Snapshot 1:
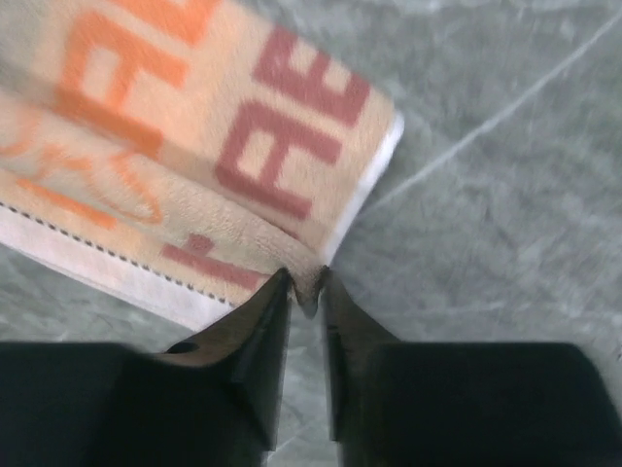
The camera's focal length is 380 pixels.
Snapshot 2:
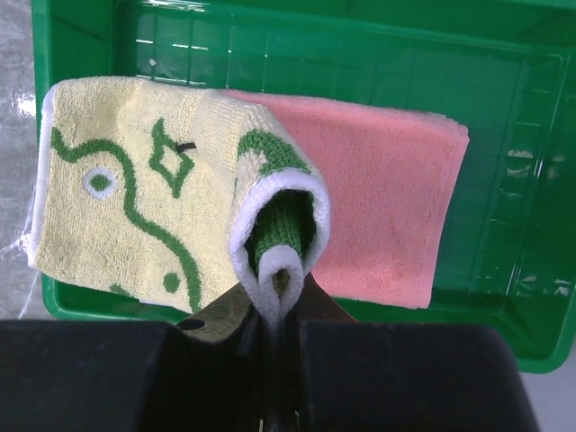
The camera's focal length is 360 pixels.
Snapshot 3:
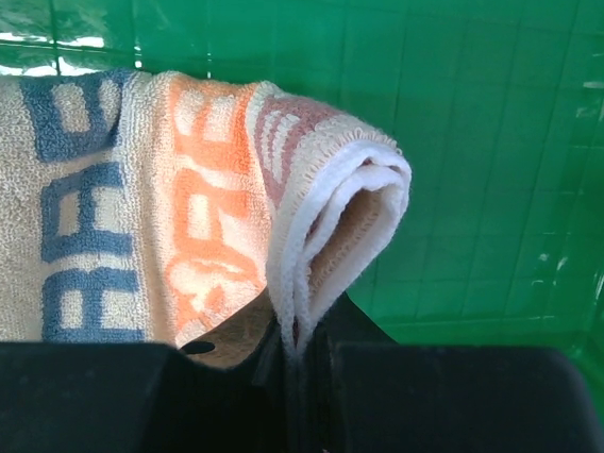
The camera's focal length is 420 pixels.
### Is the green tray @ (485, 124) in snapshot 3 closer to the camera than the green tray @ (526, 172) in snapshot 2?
yes

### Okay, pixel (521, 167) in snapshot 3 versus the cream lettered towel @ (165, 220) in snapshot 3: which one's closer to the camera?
cream lettered towel @ (165, 220) in snapshot 3

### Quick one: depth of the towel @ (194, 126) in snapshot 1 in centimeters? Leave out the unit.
14.2

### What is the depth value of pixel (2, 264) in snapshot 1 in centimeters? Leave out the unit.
16.1

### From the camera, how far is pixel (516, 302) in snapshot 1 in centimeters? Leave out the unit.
19.9

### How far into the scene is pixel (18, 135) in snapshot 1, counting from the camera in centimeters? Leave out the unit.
12.8

